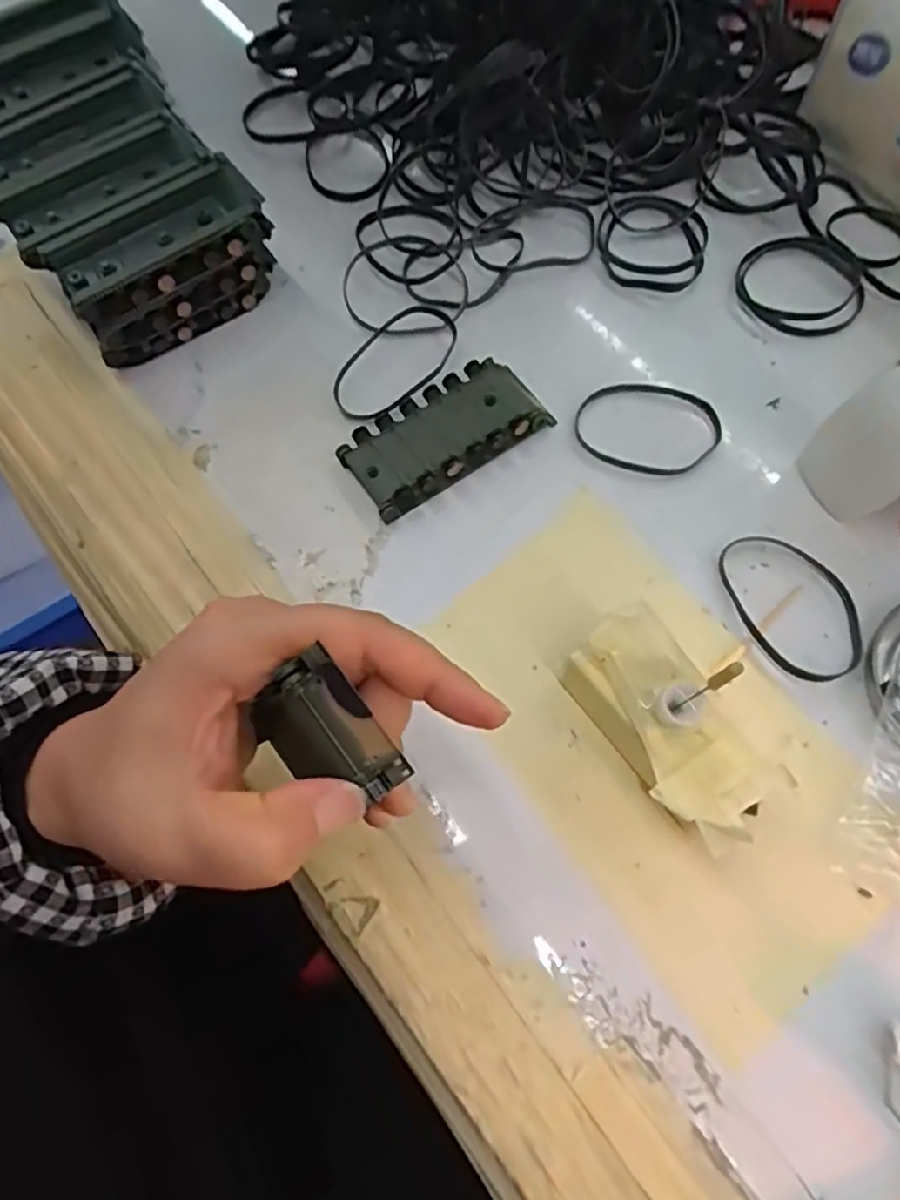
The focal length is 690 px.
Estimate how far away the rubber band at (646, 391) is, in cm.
33.1
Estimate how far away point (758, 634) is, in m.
0.29
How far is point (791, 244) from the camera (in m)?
0.36
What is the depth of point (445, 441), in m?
0.32
